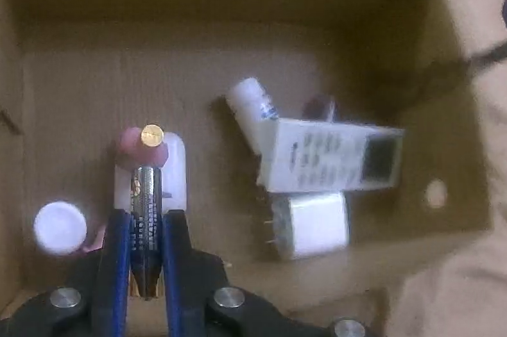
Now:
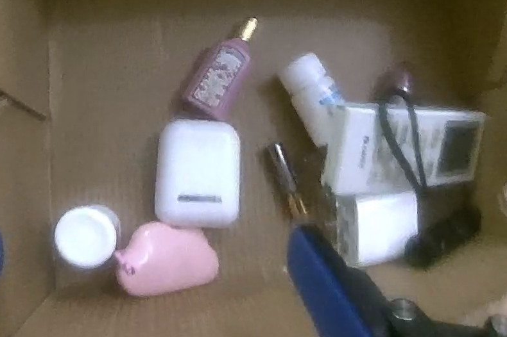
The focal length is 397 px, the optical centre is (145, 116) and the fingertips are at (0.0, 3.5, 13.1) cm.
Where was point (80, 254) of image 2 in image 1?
[56, 242]
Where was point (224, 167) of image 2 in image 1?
[173, 170]
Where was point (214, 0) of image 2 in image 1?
[167, 34]
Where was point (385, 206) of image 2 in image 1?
[315, 205]
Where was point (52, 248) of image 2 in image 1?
[27, 240]
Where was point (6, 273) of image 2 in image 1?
out of view
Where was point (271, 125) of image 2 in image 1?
[215, 138]
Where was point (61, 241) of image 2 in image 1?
[40, 231]
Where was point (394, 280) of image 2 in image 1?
[326, 265]
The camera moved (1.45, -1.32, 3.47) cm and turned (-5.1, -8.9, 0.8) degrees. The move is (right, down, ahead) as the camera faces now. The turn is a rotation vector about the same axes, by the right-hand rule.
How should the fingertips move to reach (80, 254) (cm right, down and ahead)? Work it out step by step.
In image 1: (56, 242)
Lens distortion: small
With the camera's turn undone = (56, 242) rotated by (5.1, 8.9, -0.8) degrees = (122, 203)
Disparity in y = 203 - 254 = -51 px
Pixels from centre = 203 - 116 = 87 px
Depth = (focal length * move down - pixels from centre * move ahead) / disparity = (397 * (-1.32) - 87 * 3.47) / (-51) = (-524.04 - 301.89) / (-51) = -825.93 / (-51) = 16.2 cm
Right of the camera: about -2.8 cm
Down from the camera: about 6.0 cm
Offset = (right, down, depth) - fingertips = (-2.8, 6.0, 16.2) - (0.0, 3.5, 13.1) = (-2.8, 2.5, 3.1) cm
Between the fingers? no
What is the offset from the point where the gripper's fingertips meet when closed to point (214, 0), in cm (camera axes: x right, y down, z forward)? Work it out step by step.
In image 1: (167, 34)
Lens distortion: too large to triangulate
Depth by eye: about 22.5 cm
Right of the camera: about 4.1 cm
Down from the camera: about -6.8 cm
Offset = (right, down, depth) - fingertips = (4.1, -6.8, 22.5) - (0.0, 3.5, 13.1) = (4.1, -10.3, 9.4) cm
Between the fingers? no
